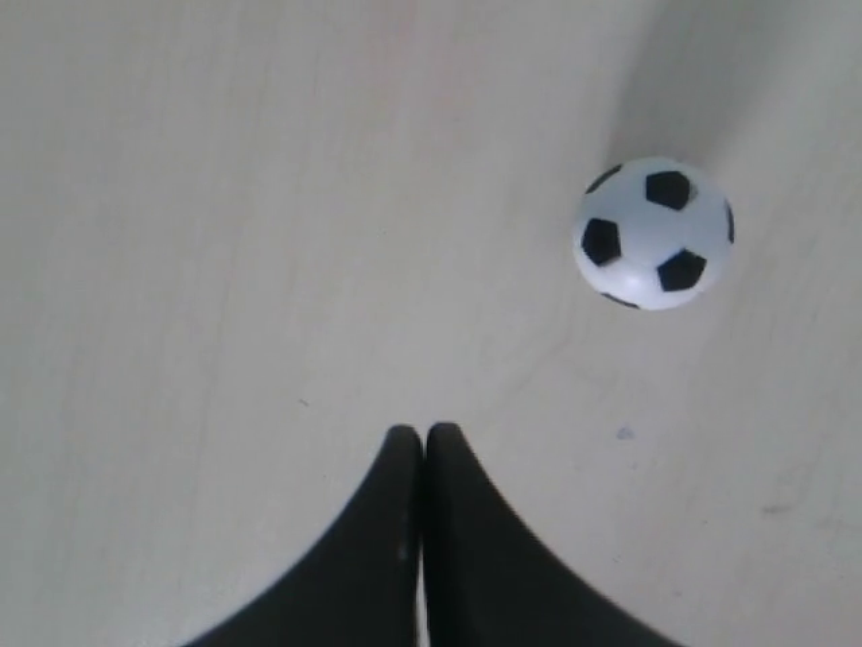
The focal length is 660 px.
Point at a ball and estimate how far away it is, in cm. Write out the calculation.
Pixel: (653, 228)
Edge pixels: (579, 209), (727, 259)
Apparent size = √((727 − 579)² + (259 − 209)²) = 156 px
True size ≈ 3.3 cm
Depth = focal length × true size / apparent size = 660 × 3.3 / 156 = 14.0 cm
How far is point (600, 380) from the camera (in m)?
0.19
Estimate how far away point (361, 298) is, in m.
0.18
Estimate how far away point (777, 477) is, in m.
0.20
